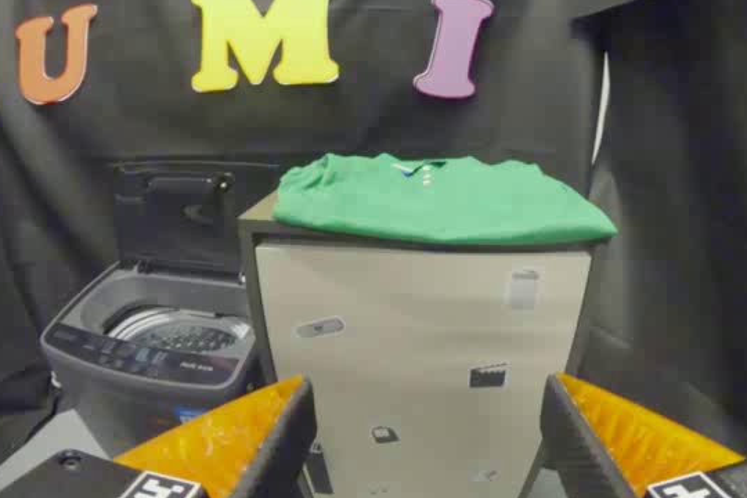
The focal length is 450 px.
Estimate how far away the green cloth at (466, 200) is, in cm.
50.2
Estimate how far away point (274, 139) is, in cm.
98.0
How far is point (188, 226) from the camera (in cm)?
69.8
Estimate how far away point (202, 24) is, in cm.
85.5
